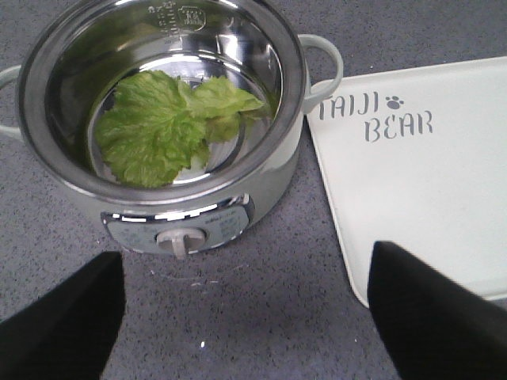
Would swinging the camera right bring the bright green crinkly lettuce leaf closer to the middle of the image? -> no
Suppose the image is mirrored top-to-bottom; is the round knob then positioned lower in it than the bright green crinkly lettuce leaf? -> no
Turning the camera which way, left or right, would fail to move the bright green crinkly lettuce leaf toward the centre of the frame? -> right
